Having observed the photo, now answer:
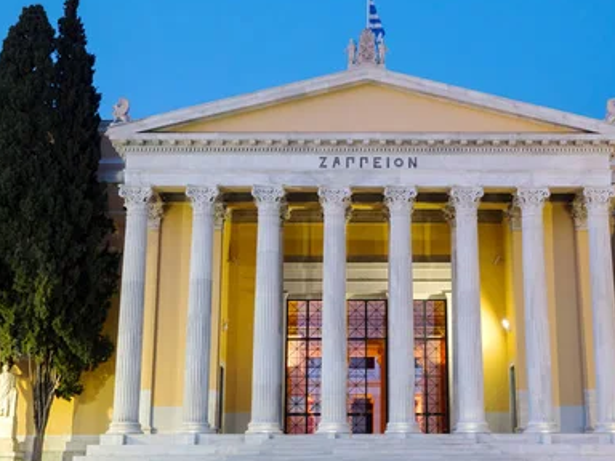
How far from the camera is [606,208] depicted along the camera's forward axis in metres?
31.0

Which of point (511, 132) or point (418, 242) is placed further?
point (418, 242)

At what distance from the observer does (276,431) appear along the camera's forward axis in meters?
29.5

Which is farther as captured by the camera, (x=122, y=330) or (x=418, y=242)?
(x=418, y=242)

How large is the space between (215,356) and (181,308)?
202 cm

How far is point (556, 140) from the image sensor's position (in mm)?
30829

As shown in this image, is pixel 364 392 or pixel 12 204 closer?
pixel 12 204

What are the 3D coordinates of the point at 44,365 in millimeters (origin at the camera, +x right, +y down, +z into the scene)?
(-8459, 4348, 31524)

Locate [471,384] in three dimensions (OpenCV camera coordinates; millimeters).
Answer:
(5124, 4824, 29822)

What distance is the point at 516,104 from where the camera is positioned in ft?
102

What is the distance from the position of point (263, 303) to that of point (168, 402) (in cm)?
523

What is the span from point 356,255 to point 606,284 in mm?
10025

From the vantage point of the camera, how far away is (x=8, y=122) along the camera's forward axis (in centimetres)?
3120

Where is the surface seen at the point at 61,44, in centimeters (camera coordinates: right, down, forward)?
(-841, -640, 3328)

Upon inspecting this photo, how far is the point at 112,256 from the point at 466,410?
12.8 metres

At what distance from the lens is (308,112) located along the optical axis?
32191 mm

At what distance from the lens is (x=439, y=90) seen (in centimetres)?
3149

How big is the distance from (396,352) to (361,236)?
25.4 ft

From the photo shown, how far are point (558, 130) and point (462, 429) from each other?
10279 millimetres

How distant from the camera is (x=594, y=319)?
100ft

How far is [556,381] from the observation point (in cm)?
3228
